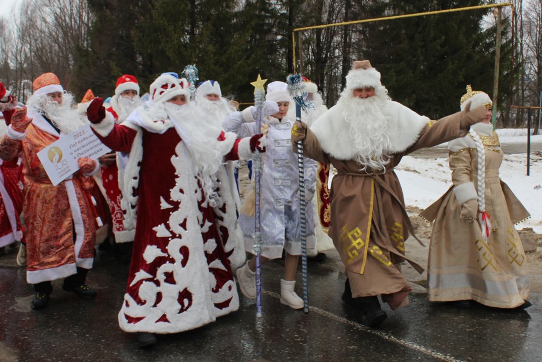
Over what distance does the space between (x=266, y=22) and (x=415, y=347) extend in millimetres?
22320

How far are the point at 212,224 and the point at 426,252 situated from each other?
10.7 ft

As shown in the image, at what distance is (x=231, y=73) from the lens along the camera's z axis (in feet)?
64.1

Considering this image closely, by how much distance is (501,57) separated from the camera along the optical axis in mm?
25797

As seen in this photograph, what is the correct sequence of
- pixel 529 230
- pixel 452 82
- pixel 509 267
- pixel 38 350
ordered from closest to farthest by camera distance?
pixel 38 350
pixel 509 267
pixel 529 230
pixel 452 82

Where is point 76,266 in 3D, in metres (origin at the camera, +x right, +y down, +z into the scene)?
(-1.79, 0.79, 4.59)

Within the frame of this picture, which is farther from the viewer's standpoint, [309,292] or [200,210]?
[309,292]

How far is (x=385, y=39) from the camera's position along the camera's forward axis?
25641mm

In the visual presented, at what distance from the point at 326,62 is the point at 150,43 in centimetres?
1032

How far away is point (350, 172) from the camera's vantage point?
4188 millimetres

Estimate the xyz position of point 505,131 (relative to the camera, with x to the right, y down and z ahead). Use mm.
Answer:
(13596, -2880, 28922)

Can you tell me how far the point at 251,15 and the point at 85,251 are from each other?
1827 centimetres

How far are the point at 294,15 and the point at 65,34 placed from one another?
13.7 metres

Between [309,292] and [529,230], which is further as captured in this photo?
[529,230]

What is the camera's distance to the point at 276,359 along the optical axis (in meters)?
3.44

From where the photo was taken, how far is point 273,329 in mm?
3957

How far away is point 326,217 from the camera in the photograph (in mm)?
5906

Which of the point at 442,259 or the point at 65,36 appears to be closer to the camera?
the point at 442,259

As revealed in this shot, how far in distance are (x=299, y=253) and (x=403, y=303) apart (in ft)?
3.23

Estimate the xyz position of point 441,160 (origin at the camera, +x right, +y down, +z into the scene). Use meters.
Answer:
(5.36, -0.65, 15.66)

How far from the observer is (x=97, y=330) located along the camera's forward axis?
398 cm

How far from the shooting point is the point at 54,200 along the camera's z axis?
14.7 feet

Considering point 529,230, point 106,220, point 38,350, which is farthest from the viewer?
point 529,230
